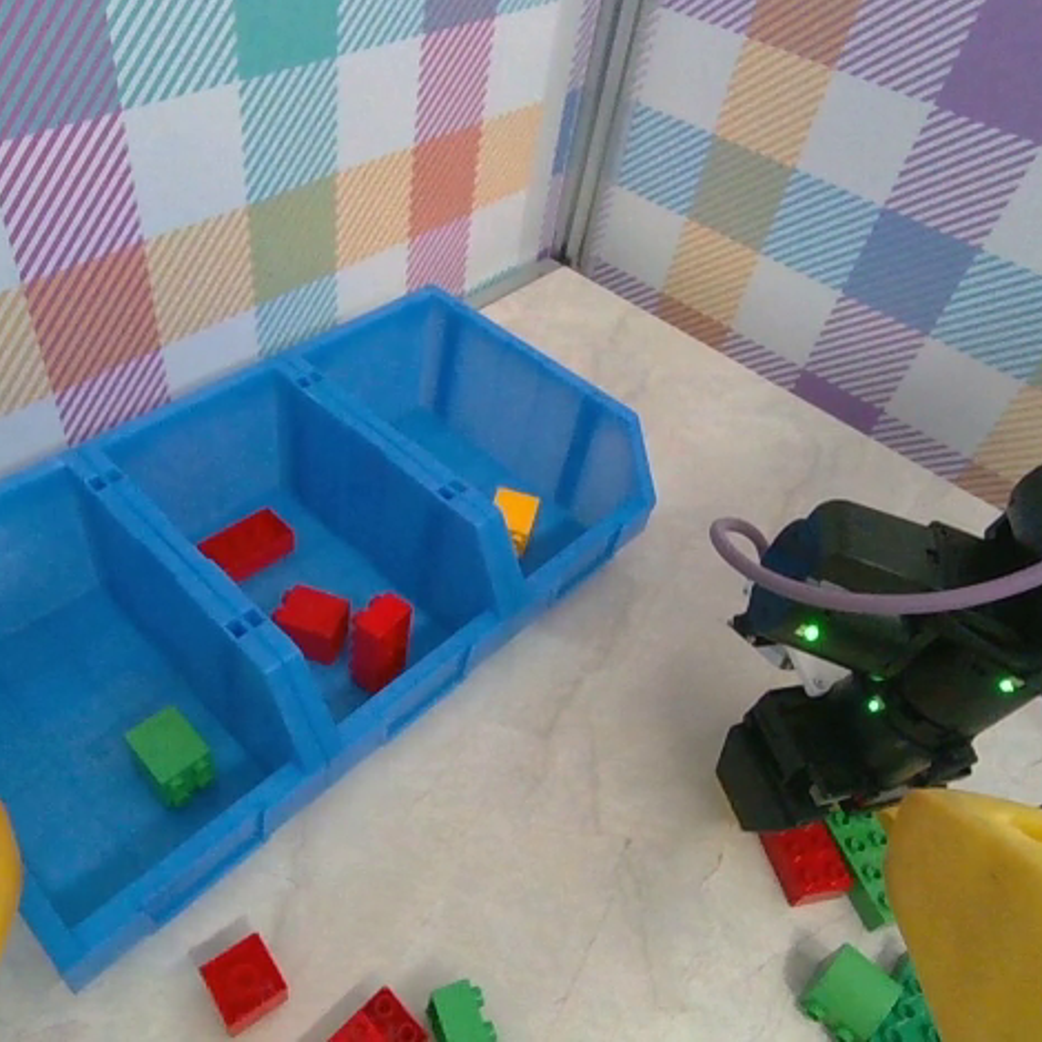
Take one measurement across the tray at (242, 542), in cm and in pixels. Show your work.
True span ≈ 24.7 cm
Edge pixels: (155, 415), (382, 744)
Span in the image = √((382 - 155)² + (744 - 415)²) = 400 px
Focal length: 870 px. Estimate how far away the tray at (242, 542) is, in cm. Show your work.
Distance from the camera = focal length × true span / span in the image = 870 × 24.7 / 400 = 53.7 cm
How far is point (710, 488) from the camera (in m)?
0.724
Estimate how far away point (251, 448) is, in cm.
61.7
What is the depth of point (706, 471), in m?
0.739
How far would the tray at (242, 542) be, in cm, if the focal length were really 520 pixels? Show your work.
Distance from the camera = focal length × true span / span in the image = 520 × 24.7 / 400 = 32.1 cm
